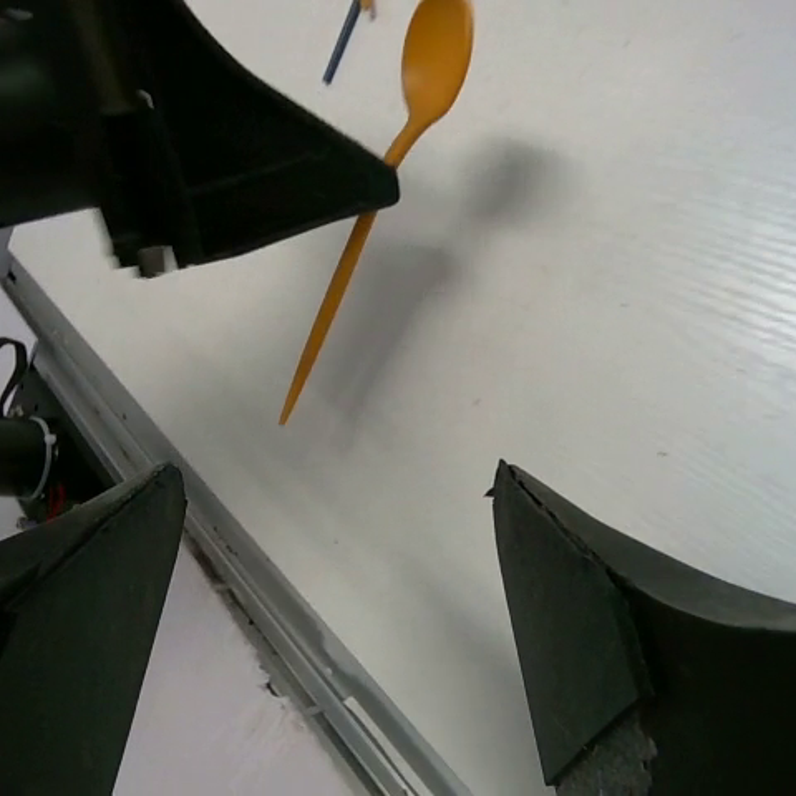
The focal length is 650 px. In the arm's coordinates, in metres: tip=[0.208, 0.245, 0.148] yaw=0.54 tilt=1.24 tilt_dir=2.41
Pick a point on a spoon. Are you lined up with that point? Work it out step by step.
Spoon: pixel (436, 57)
Going straight down, the gripper lands at: (572, 516)
Error right in the image ~ -0.002 m
Error up in the image ~ 0.153 m
Image right, in the arm's axes = (cos(yaw), sin(yaw)) = (cos(0.54), sin(0.54)) = (0.858, 0.514)
Image up, in the arm's axes = (-sin(yaw), cos(yaw)) = (-0.514, 0.858)
Move = error right * image right + error up * image up = -0.002 * (0.858, 0.514) + 0.153 * (-0.514, 0.858) = (-0.080, 0.130) m
Target = tip + move = (0.208, 0.245) + (-0.080, 0.130) = (0.128, 0.375) m
Length of the move = sqrt((-0.080)**2 + 0.130**2) = 0.153 m
Lined up (within 0.02 m)? 0.153 >= 0.02, so no
